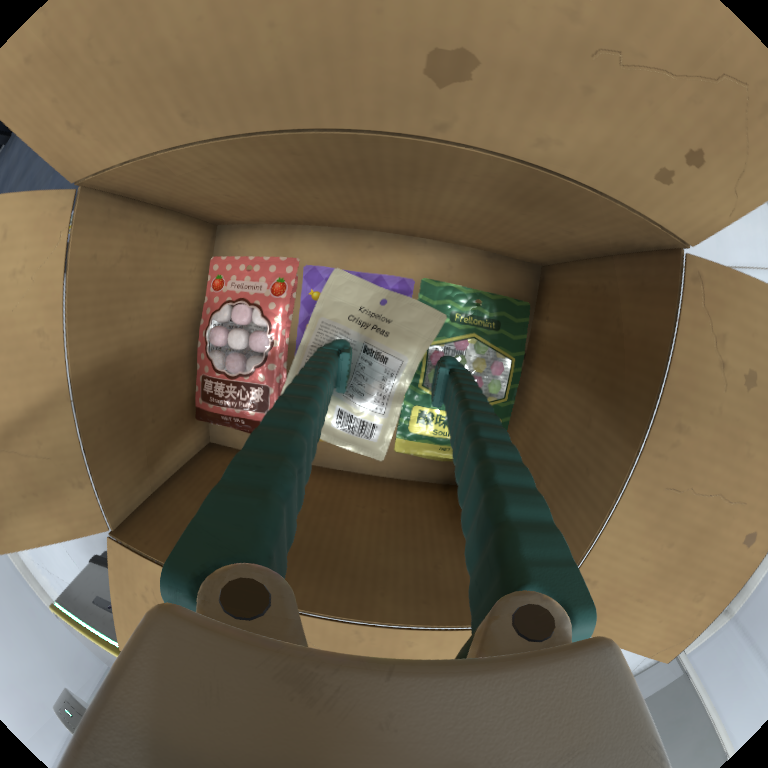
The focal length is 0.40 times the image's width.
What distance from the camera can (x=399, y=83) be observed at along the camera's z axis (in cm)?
7.2

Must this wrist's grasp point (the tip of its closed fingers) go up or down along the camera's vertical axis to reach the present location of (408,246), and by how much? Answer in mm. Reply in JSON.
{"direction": "up", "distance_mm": 137}

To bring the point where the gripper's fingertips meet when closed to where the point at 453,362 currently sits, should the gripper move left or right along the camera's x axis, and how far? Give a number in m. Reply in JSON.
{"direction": "right", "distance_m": 0.058}

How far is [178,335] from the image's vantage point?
284mm

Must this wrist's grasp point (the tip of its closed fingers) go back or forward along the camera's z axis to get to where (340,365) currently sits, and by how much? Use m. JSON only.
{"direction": "back", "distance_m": 0.035}

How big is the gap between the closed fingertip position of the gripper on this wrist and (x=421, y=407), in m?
0.06

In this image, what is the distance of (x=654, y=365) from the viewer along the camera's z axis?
5.36 inches

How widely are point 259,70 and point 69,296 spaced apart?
0.20 m

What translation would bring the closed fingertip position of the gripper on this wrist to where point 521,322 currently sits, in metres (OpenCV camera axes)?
(0.145, -0.057, 0.012)

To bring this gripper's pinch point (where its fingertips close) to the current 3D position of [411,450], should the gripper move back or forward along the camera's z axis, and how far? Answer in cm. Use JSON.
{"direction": "forward", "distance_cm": 4.0}

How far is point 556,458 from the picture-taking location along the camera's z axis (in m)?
0.24

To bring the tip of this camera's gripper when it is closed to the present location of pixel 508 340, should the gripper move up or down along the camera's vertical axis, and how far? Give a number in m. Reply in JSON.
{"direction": "up", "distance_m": 0.036}

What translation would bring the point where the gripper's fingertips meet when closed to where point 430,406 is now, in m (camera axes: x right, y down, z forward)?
(0.041, 0.036, 0.022)

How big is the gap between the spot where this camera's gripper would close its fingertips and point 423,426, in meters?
0.07

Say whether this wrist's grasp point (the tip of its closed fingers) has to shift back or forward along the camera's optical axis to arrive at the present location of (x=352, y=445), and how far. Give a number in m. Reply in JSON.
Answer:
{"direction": "forward", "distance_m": 0.024}

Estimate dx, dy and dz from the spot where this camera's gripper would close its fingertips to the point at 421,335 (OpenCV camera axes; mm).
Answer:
(27, -34, -16)

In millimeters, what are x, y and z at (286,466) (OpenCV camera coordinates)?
(-31, 26, 92)

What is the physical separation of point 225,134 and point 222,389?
10.80 inches

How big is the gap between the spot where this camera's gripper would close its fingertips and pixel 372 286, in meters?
0.09

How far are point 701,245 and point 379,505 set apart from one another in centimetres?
65.1
